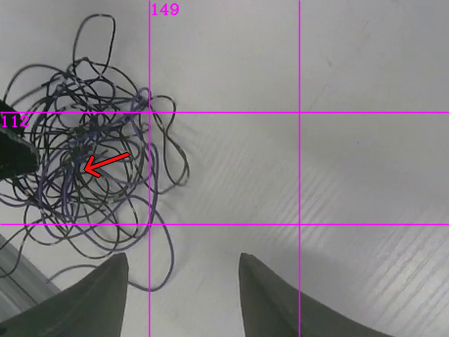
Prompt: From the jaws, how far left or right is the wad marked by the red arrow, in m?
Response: Left 0.070 metres.

